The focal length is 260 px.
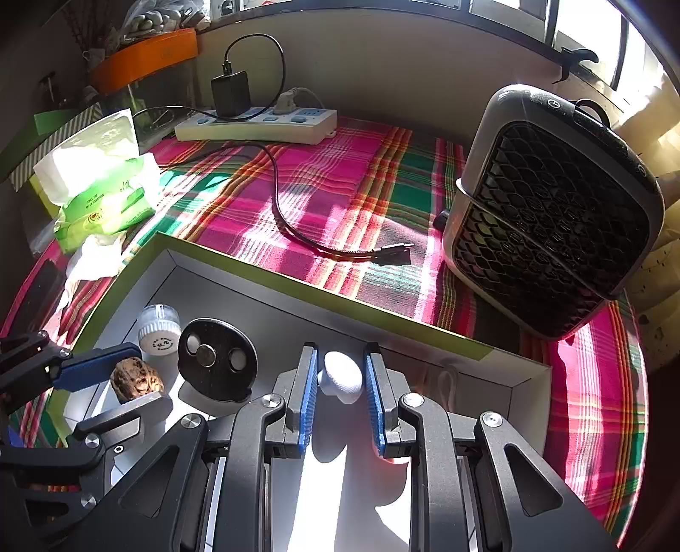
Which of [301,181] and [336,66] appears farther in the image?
[336,66]

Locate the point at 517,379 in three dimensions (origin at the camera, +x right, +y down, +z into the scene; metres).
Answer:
(0.099, 0.052, 0.112)

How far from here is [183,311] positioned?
14.6cm

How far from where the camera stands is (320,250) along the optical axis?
178 millimetres

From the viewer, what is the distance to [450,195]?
22.9cm

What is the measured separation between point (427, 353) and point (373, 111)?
41.1cm

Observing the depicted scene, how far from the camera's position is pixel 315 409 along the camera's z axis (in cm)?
11.8

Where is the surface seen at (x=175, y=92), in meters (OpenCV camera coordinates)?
(-0.349, -0.414, 0.364)

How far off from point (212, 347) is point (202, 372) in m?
0.016

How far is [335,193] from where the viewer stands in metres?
0.219

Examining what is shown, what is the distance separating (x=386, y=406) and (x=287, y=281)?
0.074 meters

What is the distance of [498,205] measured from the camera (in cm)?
10.8

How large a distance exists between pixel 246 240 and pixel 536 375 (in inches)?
8.00

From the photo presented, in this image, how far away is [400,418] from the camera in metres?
0.076

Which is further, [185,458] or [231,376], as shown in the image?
[231,376]

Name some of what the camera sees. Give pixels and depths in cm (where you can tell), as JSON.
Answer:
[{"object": "brown walnut", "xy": [137, 379], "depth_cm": 9.1}, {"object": "black round plate", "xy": [218, 355], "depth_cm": 11.1}, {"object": "shallow white box", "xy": [297, 292], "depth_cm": 12.7}, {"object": "small clear jar", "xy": [158, 327]}, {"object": "green tissue pack", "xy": [101, 199]}, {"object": "power strip", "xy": [259, 123], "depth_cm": 27.4}]

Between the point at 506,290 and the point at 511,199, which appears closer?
the point at 511,199

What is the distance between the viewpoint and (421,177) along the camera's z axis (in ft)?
0.804
